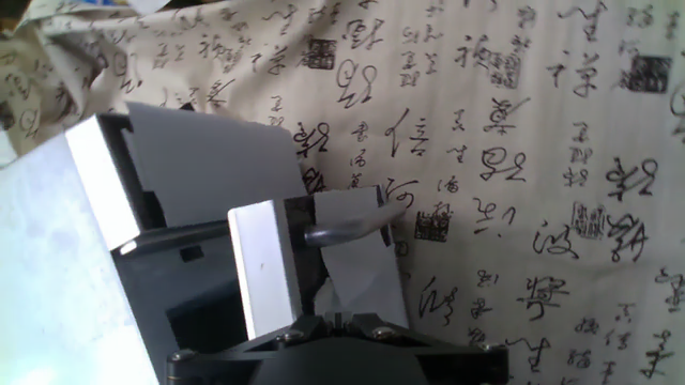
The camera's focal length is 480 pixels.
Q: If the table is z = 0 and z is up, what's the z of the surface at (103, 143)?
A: 26.3 cm
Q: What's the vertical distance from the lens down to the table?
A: 48.7 cm
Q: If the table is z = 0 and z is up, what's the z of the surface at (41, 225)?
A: 26.4 cm
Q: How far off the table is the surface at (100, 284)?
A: 26.4 cm
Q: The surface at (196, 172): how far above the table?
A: 20.2 cm
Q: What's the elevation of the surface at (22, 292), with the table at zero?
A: 26.4 cm
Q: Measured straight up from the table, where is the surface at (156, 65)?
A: 0.0 cm
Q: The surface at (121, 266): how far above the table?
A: 25.9 cm
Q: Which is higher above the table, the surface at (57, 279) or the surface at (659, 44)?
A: the surface at (57, 279)
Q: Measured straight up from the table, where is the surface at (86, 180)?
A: 26.4 cm
